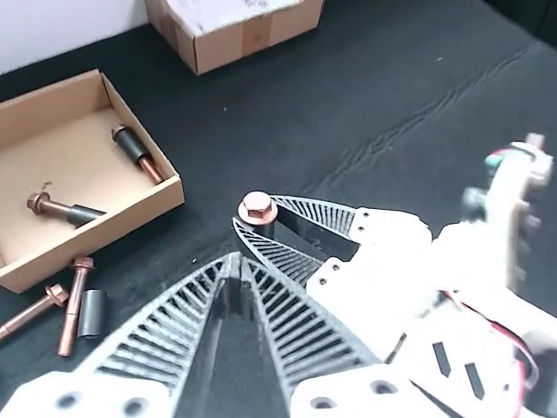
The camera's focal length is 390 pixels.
(1) The loose sleeve length?
Solution: Probably 3.9 cm.
(2) What's the depth of the cardboard box in this frame?
Solution: It's 35.4 cm away.
